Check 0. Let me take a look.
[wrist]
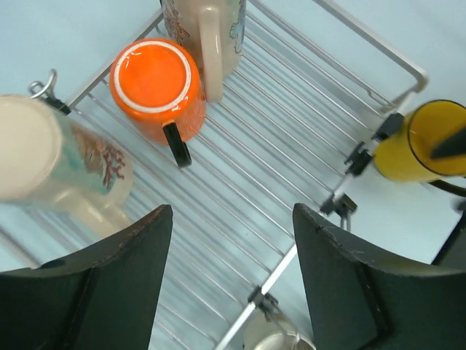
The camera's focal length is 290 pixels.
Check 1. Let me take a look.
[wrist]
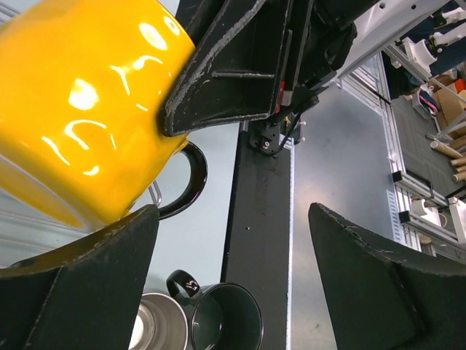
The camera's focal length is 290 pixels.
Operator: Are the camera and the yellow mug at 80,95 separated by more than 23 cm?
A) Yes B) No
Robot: B) No
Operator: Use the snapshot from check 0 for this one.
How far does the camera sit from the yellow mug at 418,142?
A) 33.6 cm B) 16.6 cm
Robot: A) 33.6 cm
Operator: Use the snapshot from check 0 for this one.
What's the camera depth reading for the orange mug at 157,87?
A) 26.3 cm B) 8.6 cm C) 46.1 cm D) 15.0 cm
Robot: A) 26.3 cm
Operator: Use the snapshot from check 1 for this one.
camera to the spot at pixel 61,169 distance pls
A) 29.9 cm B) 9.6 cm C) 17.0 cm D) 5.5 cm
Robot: B) 9.6 cm
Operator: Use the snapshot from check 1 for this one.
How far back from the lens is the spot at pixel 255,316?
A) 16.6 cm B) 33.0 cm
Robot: B) 33.0 cm
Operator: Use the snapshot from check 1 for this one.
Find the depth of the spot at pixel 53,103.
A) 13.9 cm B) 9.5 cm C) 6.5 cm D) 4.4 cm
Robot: B) 9.5 cm
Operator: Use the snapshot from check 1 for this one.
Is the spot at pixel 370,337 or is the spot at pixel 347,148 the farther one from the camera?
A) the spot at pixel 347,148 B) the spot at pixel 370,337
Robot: A) the spot at pixel 347,148
